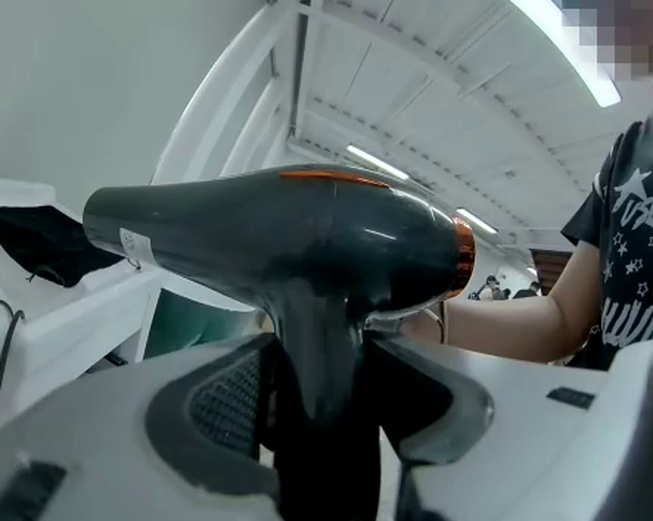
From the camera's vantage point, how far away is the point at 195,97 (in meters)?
1.070

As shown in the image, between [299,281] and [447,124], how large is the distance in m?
3.155

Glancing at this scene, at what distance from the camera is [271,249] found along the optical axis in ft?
0.282

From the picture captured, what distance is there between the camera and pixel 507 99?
1.456 m

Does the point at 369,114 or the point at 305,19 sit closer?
the point at 305,19

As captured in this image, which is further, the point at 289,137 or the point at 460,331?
the point at 289,137

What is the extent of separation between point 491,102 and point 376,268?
2.573 m

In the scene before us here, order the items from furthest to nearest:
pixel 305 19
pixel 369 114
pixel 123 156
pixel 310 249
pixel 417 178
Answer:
pixel 417 178 > pixel 369 114 > pixel 305 19 > pixel 123 156 > pixel 310 249

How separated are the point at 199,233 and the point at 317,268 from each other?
5.6 cm

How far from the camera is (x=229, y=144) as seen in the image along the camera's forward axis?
193.0 centimetres

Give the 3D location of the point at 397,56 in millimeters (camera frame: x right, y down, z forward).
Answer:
(645, -1737, 1409)

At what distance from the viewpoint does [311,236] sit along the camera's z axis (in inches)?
3.25

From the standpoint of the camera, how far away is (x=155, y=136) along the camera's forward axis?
0.931 meters

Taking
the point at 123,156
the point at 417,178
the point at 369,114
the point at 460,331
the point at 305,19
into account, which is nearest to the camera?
the point at 460,331

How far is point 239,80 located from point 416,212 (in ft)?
5.595

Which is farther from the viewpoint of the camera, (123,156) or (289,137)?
(289,137)

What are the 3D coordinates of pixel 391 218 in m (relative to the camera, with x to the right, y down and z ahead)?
(0.026, -0.016, 0.085)

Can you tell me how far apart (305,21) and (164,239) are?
2.661 metres

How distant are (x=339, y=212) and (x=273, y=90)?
2.824 meters

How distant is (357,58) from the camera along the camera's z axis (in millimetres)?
1753

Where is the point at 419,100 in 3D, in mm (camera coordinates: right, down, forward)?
(1107, -1810, 2077)

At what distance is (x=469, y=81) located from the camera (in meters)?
1.430

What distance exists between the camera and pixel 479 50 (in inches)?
44.06
